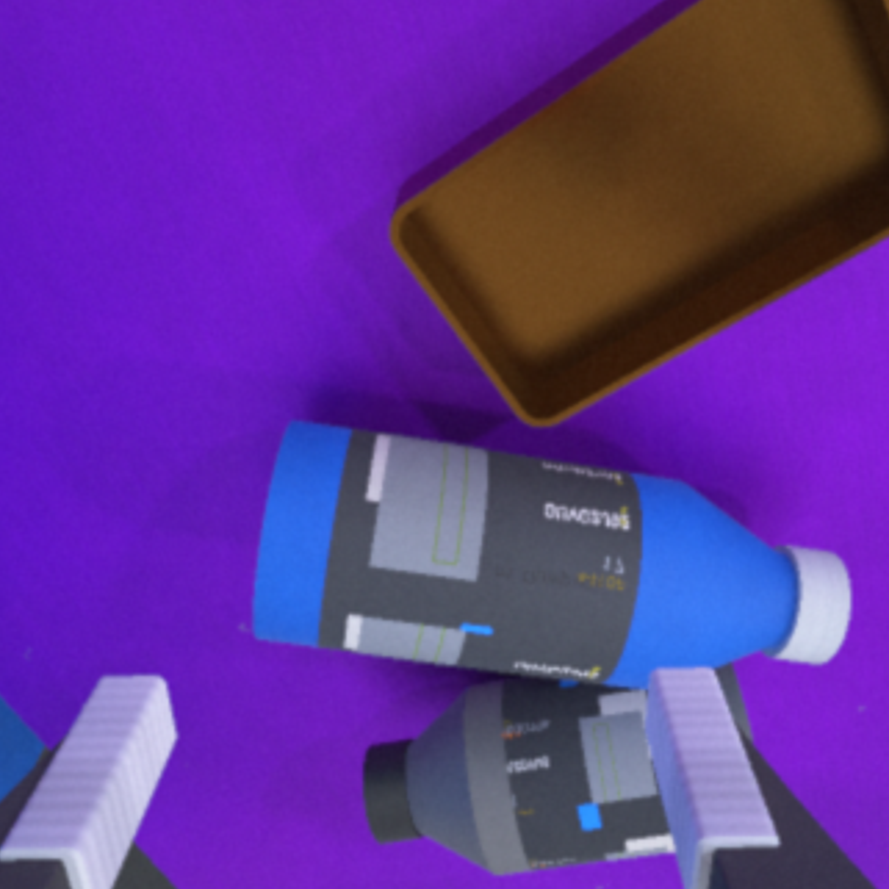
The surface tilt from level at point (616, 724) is 70°.
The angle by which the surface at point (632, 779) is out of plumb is 52°.
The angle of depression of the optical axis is 58°.
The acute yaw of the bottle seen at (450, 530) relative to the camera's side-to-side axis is 9°.
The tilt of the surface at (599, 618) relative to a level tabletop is 17°.
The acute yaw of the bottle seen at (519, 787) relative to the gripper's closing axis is 12°.
